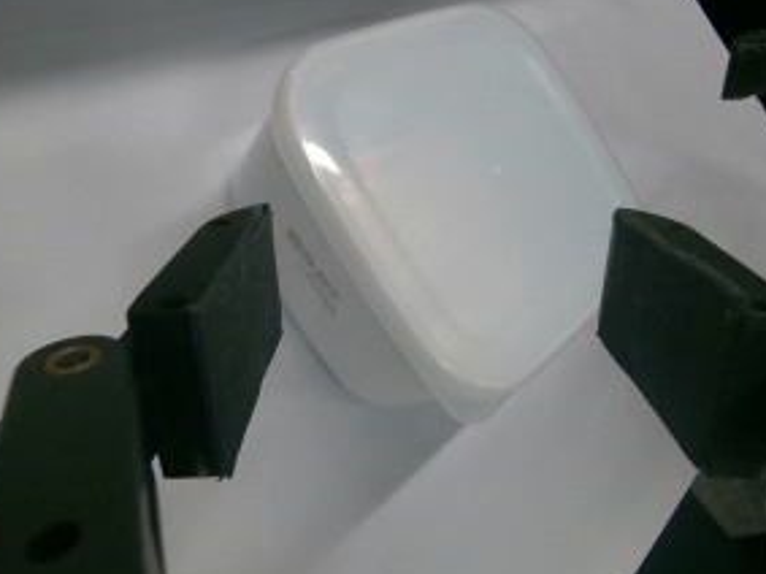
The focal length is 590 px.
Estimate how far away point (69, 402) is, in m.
0.063
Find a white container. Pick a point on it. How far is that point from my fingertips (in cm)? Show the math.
Where the fingertips would meet: at (429, 240), depth ≈ 10.8 cm
White container: at (434, 174), depth ≈ 17.0 cm
Forward = object depth − fingertip depth = 17.0 − 10.8 = 6.2 cm
Right of the fingertips ≈ 0.4 cm
Down from the fingertips ≈ -2.2 cm
Straight-line distance = √(forward² + right² + down²) = √(6.2² + 0.4² + (-2.2)²) = 6.6 cm
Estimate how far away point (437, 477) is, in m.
0.212
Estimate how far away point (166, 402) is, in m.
0.076
